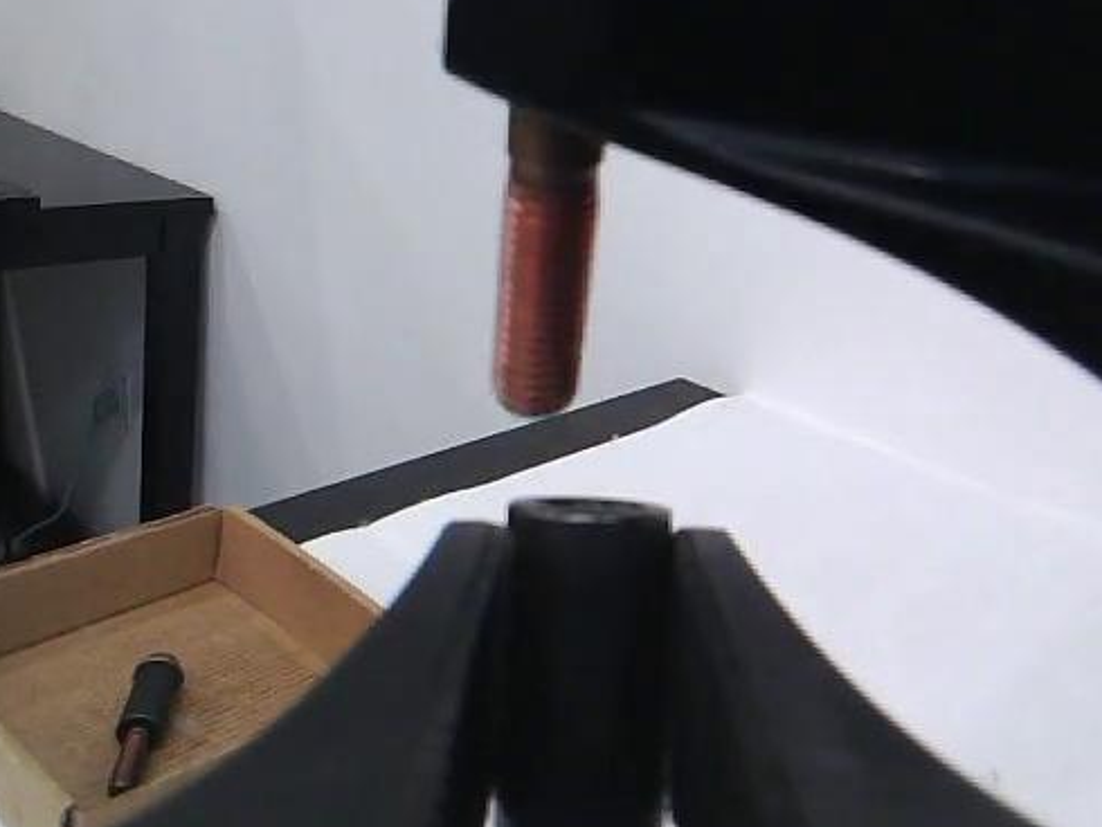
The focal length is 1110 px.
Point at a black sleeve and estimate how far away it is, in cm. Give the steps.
Position in the image: (583, 686)
Edge pixels: (501, 678), (666, 684)
Size in pixels = √((666 - 501)² + (684 - 678)²) = 165 px
Actual size ≈ 1.6 cm
Depth = focal length · actual size / size in pixels = 1110 · 1.6 / 165 = 10.8 cm
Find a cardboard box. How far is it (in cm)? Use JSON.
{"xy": [70, 585], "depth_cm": 51.2}
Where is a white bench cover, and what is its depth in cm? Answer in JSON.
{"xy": [1013, 562], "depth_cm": 68.0}
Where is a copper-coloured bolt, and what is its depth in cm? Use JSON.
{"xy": [545, 304], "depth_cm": 10.5}
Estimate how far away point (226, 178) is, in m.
1.402
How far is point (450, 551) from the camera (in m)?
0.107
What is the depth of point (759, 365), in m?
0.910
